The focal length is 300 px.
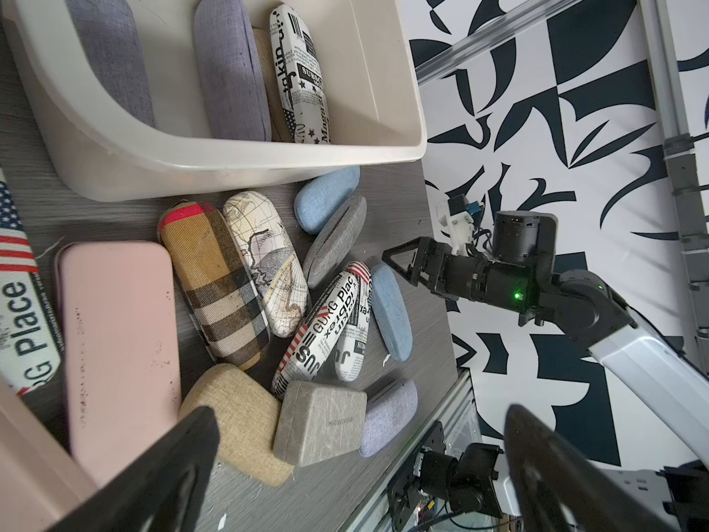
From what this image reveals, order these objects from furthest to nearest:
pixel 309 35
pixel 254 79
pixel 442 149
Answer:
pixel 442 149, pixel 309 35, pixel 254 79

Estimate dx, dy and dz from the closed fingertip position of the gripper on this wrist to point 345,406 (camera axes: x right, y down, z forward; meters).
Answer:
(-0.010, 0.108, 0.262)

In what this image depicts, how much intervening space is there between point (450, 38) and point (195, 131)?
2.170ft

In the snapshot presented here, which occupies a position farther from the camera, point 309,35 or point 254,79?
point 309,35

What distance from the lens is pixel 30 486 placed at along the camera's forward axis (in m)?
0.163

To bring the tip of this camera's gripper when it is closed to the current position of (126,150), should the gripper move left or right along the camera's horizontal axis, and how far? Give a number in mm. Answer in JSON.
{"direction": "left", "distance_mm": 87}

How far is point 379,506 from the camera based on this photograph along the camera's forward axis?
471 mm

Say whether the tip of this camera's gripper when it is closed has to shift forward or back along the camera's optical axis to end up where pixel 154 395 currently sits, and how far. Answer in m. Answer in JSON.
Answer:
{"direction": "forward", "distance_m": 0.134}

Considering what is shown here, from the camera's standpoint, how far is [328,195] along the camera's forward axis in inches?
15.77

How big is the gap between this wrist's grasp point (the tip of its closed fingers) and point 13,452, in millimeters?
198

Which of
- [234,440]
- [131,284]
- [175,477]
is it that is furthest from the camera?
[234,440]

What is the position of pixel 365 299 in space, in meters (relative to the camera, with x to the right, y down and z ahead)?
(0.016, 0.041, 0.412)

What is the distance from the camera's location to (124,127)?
0.111m

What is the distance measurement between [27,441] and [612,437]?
0.933 meters

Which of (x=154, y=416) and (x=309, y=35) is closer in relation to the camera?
(x=154, y=416)

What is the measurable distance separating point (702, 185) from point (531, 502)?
2.373 feet

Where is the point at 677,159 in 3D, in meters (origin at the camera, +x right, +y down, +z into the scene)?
(0.568, -0.176, 0.517)

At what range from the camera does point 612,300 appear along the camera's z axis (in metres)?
0.316

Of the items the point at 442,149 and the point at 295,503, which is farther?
the point at 442,149

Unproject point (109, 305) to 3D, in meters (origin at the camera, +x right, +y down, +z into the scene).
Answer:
(-0.176, 0.026, 0.213)

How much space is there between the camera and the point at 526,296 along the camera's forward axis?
357mm

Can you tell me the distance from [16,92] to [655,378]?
0.609m

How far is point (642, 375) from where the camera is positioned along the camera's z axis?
1.038 feet

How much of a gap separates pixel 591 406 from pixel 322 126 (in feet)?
2.615

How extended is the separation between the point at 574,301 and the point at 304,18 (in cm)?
43.7

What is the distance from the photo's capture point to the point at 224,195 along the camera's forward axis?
0.318 m

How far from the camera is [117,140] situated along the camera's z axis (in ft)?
0.356
